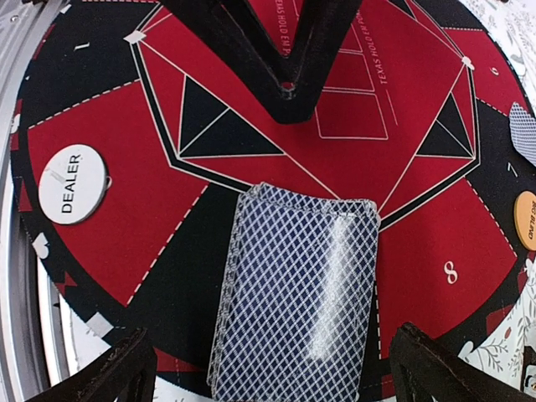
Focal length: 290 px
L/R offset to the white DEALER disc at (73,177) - 11.2 cm to the left
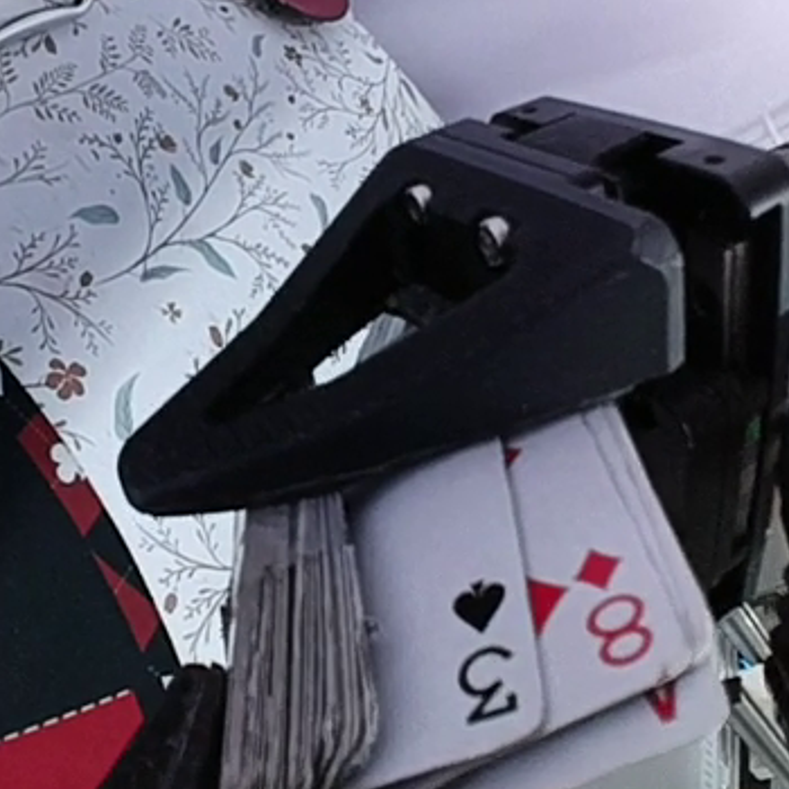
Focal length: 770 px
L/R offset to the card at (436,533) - 1.3 cm to the right
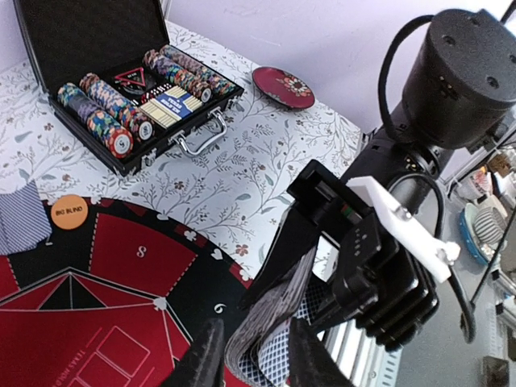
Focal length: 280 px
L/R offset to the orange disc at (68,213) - 22.7 cm to the left
